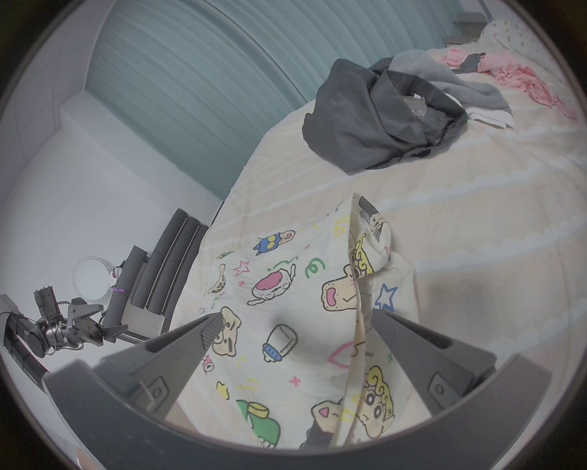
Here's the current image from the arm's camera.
I'd like the distance from the camera to pixel x=272, y=157. Use a full sentence.
From the lens, pixel x=272, y=157 is about 556 mm away.
Pixel x=308, y=132 or pixel x=382, y=193, farther from camera? Use a full sentence.
Given pixel x=308, y=132 and pixel x=382, y=193, the farther one from the lens is pixel x=308, y=132.
I'd like to know which is nearer the camera: pixel x=255, y=314 or pixel x=421, y=178. Use a full sentence.
Comparing pixel x=255, y=314 with pixel x=421, y=178, the nearer to the camera is pixel x=255, y=314.
Taking depth into account, what's the distance between pixel x=255, y=314 and pixel x=421, y=178? Use a full sentence.
The estimated distance from pixel x=421, y=178 to pixel x=255, y=314 is 233 mm.
